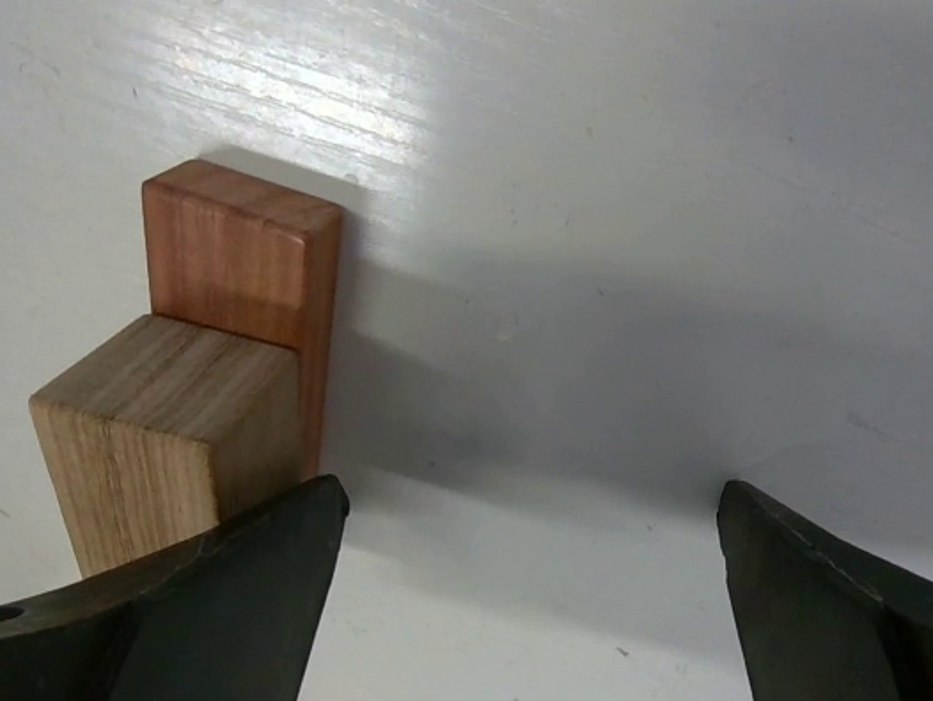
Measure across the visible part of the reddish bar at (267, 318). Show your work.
True span: about 3.2 cm
Edges: (152, 307), (330, 325)
Apparent span = sqrt((330 - 152)^2 + (325 - 307)^2) = 179 px
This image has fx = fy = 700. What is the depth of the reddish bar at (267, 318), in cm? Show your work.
Distance = focal length * true span / apparent span = 700 * 3.2 / 179 = 12.5 cm
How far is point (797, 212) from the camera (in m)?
0.113
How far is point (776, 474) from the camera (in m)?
0.144
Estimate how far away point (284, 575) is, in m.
0.119
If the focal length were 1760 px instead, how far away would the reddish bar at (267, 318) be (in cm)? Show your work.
Distance = focal length * true span / apparent span = 1760 * 3.2 / 179 = 31.5 cm
